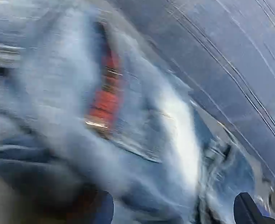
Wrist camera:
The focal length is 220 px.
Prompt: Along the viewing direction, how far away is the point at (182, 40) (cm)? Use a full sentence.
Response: Relative to the camera, the point at (182, 40) sits at a depth of 42.4 cm.

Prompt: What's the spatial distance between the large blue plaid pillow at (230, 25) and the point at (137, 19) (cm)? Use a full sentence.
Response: The vector from the large blue plaid pillow at (230, 25) to the point at (137, 19) has a length of 18.3 cm.

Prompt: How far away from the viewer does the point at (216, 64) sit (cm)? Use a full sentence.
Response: From the lens, the point at (216, 64) is about 43.9 cm away.

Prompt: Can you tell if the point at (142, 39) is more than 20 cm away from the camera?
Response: Yes.

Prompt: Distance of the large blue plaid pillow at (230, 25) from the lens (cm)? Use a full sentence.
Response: From where the picture was taken, the large blue plaid pillow at (230, 25) is about 39.9 cm away.

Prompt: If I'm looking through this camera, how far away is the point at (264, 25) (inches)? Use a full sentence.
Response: The point at (264, 25) lies at roughly 15.5 in from the camera.

